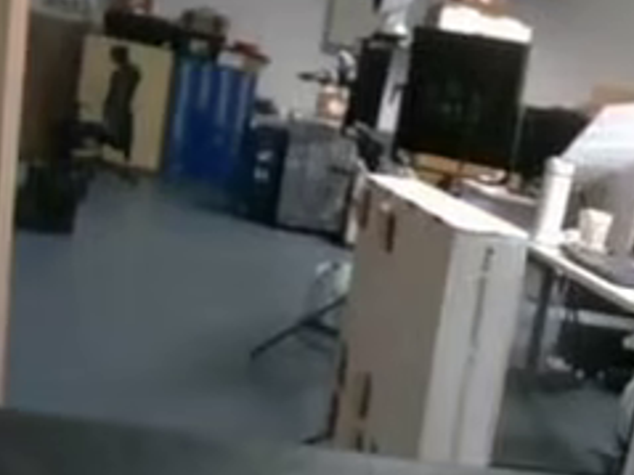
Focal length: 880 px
(1) Need depth of the surface at (619,203) from the camera.
1) 1.15 meters 2) 2.51 meters 3) 0.52 meters
Solution: 2)
(2) Please report the distance between the lens and the surface at (131,325).
1) 1.85 meters 2) 3.69 meters
Solution: 2)
(3) In the actual world, the surface at (412,67) is how far from the surface at (155,370)?
1) 0.42 meters 2) 0.79 meters 3) 1.48 meters
Solution: 3)
(4) If I'm looking through this camera, how far away is the surface at (155,370)?
1) 3.19 meters 2) 6.97 meters
Solution: 1)
(5) Of the two, the surface at (412,67) and the surface at (165,75), which one is farther back?
1) the surface at (412,67) 2) the surface at (165,75)
Solution: 2)
(6) What's the depth to the surface at (595,131)?
1) 3.09 meters 2) 24.18 meters 3) 6.13 meters 4) 12.18 meters
Solution: 1)
(7) In three-dimensional space, how far apart are the surface at (388,123) and the surface at (595,131)?
1) 0.42 meters 2) 0.75 meters
Solution: 2)
(8) How far off is the surface at (619,203) from the surface at (165,75)?
1) 5.13 meters 2) 8.46 meters
Solution: 1)
